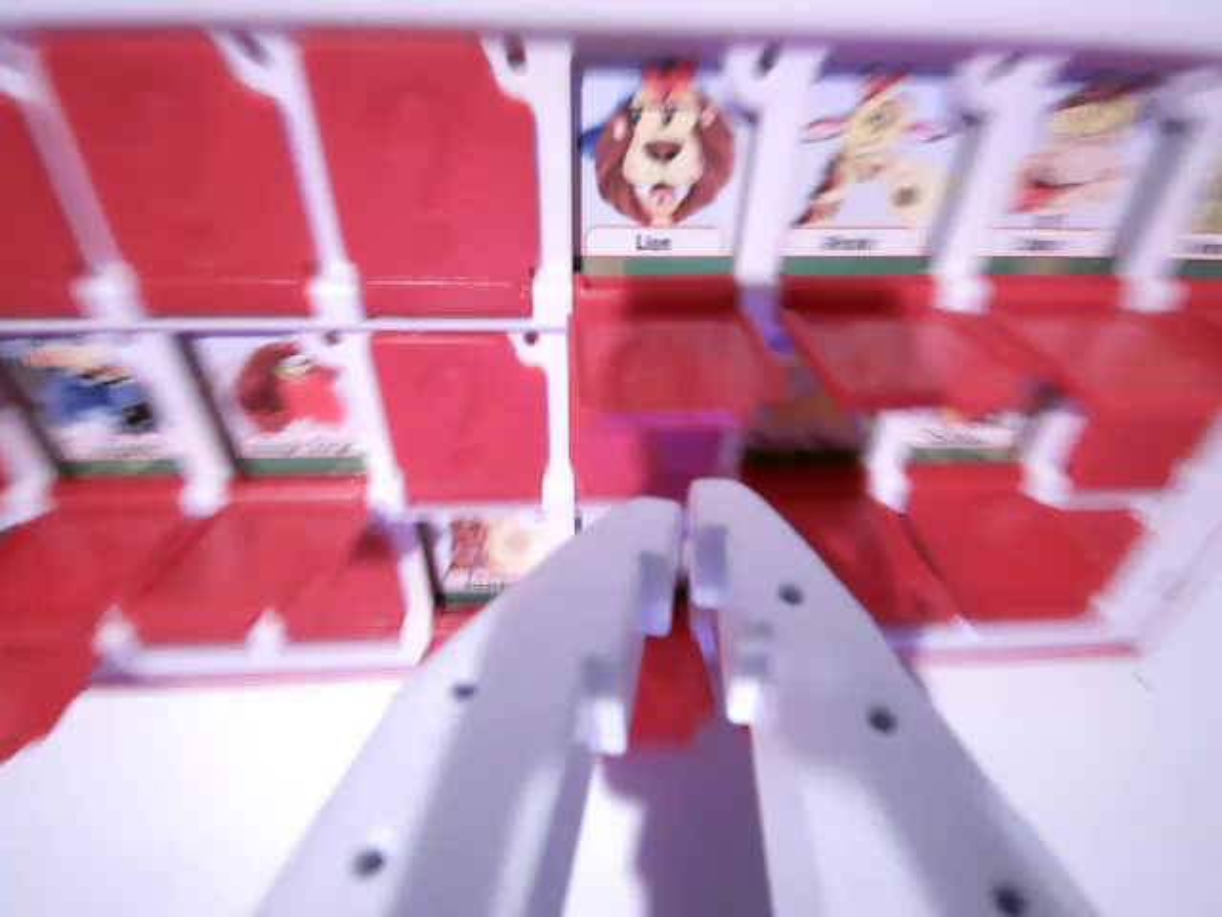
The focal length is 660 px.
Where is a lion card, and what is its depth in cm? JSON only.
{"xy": [663, 148], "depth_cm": 9.1}
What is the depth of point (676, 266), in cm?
10.2
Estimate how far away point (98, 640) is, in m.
0.140
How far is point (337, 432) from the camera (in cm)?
11.9
